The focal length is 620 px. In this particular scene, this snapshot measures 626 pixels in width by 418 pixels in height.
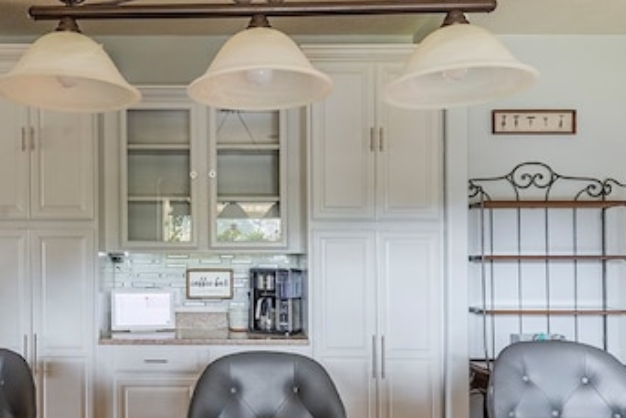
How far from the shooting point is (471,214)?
12.4ft

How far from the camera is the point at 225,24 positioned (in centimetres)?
339

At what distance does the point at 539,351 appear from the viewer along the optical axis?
197 centimetres

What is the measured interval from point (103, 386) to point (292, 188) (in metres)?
1.42

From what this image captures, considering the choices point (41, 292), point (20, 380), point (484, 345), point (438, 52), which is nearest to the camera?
point (438, 52)

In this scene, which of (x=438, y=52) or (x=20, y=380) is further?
(x=20, y=380)

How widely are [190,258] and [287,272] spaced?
601mm

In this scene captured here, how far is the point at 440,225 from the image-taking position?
3315 millimetres

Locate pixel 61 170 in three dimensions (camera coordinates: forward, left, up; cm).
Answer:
(304, 129, 20)

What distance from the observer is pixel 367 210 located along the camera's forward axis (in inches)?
129

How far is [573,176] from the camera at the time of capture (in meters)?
3.89

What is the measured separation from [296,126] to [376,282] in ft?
3.01

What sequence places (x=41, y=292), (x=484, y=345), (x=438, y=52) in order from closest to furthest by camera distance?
(x=438, y=52) → (x=41, y=292) → (x=484, y=345)

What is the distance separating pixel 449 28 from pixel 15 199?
240 cm

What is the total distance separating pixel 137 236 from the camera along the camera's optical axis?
10.6 feet

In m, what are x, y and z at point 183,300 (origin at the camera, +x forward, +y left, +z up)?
(3.50, 0.76, -0.53)

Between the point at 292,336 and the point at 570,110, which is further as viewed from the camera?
the point at 570,110

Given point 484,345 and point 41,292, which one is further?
point 484,345

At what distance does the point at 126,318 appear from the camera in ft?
10.4

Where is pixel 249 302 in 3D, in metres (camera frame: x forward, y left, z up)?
(3.52, 0.37, -0.54)

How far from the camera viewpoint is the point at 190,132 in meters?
3.30

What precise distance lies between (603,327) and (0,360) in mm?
3368

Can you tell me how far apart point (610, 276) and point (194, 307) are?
2.43 metres
